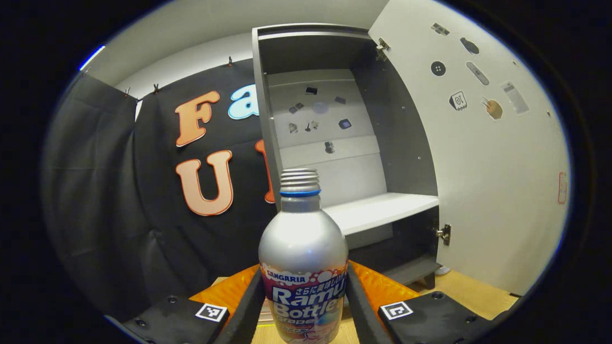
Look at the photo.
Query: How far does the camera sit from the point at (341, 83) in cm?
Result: 68.1 cm.
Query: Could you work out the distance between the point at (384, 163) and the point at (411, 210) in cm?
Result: 33.7 cm.
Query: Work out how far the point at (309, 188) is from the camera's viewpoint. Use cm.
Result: 11.0 cm.
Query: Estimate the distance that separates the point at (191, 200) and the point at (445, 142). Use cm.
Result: 101.8 cm.
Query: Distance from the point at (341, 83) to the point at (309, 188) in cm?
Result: 74.8 cm.
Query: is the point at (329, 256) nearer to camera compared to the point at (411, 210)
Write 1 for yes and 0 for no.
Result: 1
